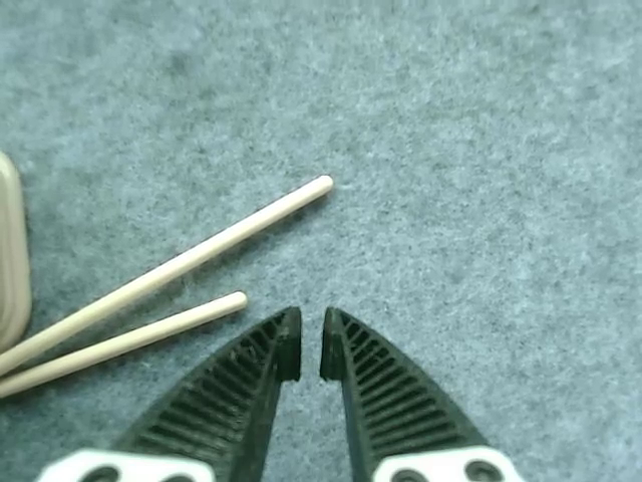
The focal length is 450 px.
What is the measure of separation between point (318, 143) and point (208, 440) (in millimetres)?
168

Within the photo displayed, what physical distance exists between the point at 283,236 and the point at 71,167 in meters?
0.109

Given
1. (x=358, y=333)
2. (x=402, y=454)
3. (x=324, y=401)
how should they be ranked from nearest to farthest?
(x=402, y=454) < (x=358, y=333) < (x=324, y=401)

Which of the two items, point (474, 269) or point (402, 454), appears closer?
point (402, 454)

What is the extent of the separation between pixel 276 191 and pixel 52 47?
5.34 inches

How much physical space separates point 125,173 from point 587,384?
0.797 feet

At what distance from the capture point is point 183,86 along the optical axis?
230 mm

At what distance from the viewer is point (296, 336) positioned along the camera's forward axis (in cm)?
12.4

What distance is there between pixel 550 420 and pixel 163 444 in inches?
7.64

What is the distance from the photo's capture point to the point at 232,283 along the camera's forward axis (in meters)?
0.217

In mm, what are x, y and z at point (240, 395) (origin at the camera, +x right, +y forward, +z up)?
(-17, 101, -35)

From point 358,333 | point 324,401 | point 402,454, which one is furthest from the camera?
point 324,401

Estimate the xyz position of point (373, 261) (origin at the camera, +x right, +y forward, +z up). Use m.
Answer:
(0.028, 0.221, -0.013)

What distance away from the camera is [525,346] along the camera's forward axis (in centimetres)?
21.8

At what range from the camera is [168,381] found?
210 mm

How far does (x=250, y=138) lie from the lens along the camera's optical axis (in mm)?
228

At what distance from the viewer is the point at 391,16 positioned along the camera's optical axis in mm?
239

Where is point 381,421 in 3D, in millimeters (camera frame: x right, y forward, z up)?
(13, 89, -36)

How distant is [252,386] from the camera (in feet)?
0.338

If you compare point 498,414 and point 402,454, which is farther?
point 498,414

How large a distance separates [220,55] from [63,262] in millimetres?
127

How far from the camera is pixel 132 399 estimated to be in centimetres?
20.9

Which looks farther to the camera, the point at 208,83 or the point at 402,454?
the point at 208,83
